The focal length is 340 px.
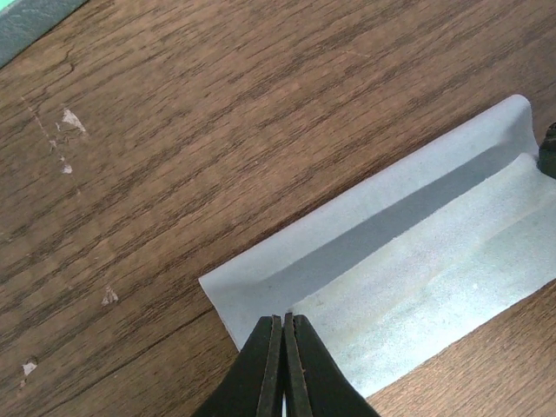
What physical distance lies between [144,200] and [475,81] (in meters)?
0.135

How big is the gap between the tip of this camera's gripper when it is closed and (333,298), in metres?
0.030

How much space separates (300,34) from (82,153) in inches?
3.64

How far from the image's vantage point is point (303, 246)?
120mm

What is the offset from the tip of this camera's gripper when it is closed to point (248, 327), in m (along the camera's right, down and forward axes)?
(-0.012, 0.005, 0.022)

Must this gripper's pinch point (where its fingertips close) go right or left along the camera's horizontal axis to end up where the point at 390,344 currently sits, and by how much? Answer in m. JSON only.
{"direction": "right", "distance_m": 0.038}

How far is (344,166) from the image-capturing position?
0.127m

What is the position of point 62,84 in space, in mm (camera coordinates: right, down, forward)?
(-80, -46, 122)

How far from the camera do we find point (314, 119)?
12.8 centimetres

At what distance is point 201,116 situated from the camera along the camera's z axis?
125 millimetres

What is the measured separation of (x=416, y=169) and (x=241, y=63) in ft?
0.251

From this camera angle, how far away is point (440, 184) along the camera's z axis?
0.411 ft

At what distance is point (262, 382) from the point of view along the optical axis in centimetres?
5.9

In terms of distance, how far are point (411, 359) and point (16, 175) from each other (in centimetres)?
15.3

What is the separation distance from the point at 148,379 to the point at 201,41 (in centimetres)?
12.3

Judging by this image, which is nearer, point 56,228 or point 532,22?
point 56,228

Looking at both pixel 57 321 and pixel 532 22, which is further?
pixel 532 22

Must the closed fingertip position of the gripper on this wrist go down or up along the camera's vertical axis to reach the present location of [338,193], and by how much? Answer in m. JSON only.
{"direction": "up", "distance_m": 0.041}

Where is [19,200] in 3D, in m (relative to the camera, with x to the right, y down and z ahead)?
(-0.091, -0.004, 0.117)

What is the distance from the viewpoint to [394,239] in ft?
0.402

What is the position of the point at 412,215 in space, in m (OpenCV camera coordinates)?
(0.048, 0.002, 0.124)

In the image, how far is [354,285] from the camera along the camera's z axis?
0.120m

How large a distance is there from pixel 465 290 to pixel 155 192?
0.117m

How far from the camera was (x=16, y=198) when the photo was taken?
0.117 m
